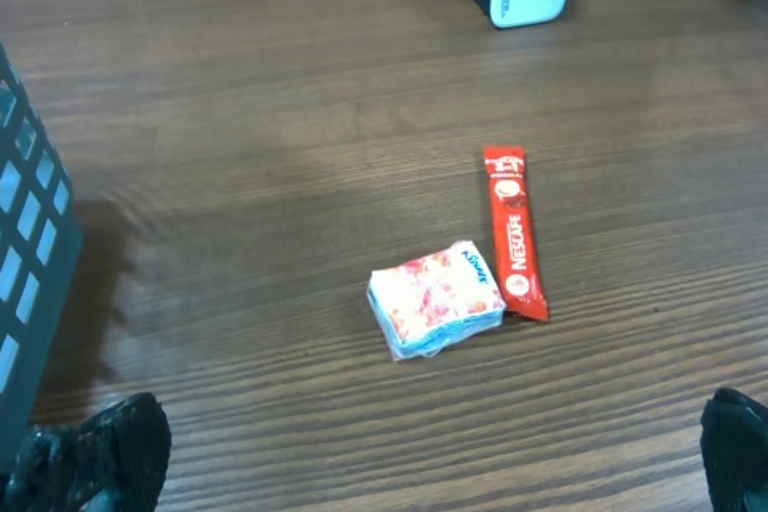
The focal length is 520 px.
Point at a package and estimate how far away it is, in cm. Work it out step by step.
Pixel: (433, 297)
Opposite edges: (380, 323), (490, 275)
Size in the image = √((490 - 380)² + (323 - 275)²) = 120 px
Physical size ≈ 7.1 cm
Depth = focal length × physical size / size in the image = 520 × 7.1 / 120 = 30.8 cm
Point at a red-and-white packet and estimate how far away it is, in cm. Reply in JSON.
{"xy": [505, 157], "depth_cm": 40.7}
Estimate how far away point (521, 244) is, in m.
0.353
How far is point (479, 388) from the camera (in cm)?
30.3
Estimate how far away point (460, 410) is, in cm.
29.4
